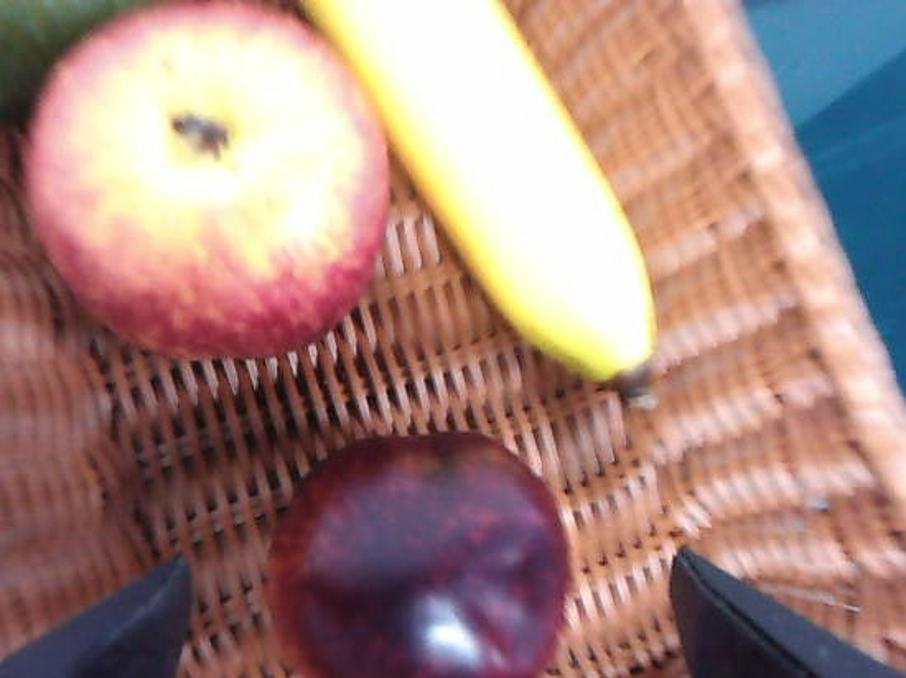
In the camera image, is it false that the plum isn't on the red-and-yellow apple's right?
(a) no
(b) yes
b
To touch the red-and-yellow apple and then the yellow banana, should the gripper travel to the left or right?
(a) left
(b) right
b
